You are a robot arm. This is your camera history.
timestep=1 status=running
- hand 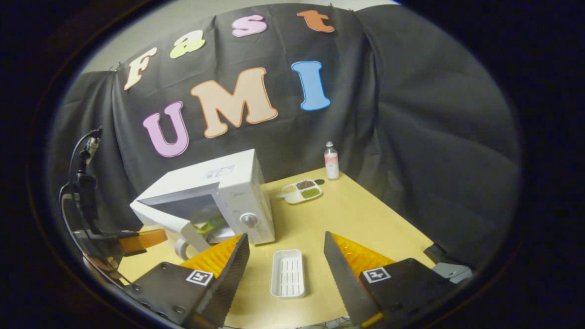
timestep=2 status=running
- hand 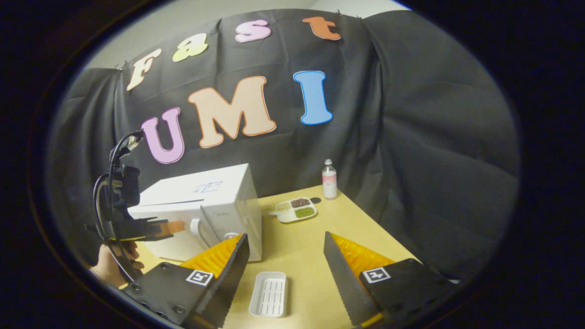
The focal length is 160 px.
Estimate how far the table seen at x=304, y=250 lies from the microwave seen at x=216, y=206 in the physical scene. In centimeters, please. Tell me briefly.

Roughly 29.1 centimetres in a straight line.

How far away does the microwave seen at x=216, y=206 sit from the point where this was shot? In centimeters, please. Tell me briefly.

It's about 28.4 centimetres away.

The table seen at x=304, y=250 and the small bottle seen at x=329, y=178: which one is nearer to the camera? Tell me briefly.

The table, by the look of it.

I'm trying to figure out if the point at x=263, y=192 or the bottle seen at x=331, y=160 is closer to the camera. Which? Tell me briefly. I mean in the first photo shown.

The point at x=263, y=192, I think.

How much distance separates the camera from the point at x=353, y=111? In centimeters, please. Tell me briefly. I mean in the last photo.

Close to 71.9 centimetres.

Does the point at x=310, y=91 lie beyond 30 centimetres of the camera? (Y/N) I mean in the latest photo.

Y.

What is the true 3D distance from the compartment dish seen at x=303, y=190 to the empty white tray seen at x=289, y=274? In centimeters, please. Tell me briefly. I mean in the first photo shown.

Close to 41.0 centimetres.

